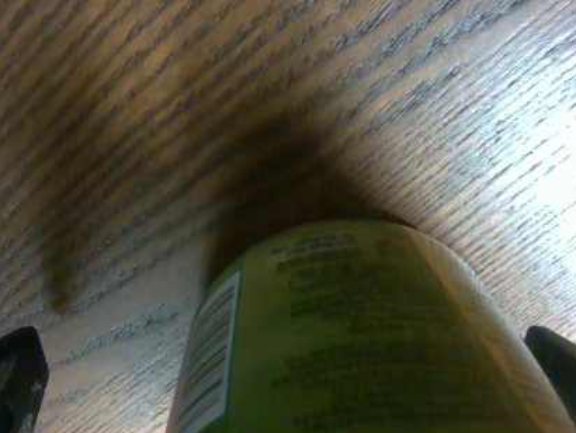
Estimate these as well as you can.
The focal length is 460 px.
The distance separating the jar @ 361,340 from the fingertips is 4 centimetres.
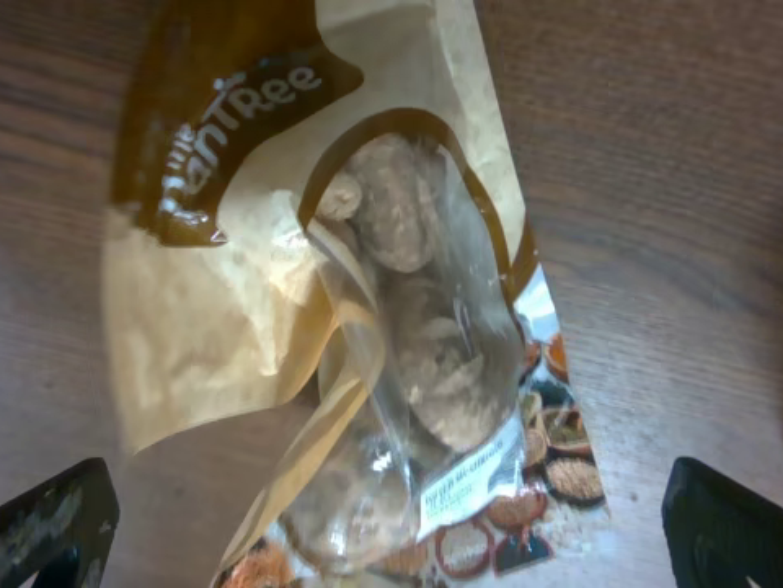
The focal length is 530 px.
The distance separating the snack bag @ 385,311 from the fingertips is 5 centimetres.
